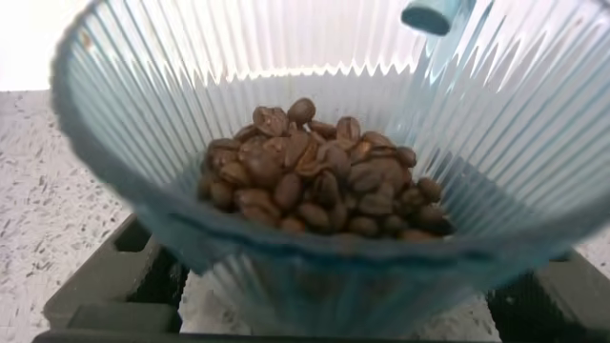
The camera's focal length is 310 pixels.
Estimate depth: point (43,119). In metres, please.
Approximately 0.192 m

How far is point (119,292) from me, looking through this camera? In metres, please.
Approximately 0.067 m

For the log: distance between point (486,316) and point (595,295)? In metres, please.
Approximately 0.058 m

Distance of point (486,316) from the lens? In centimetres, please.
Approximately 11.8 cm

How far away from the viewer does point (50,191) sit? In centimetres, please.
Approximately 15.7 cm

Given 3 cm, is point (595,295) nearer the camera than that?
No

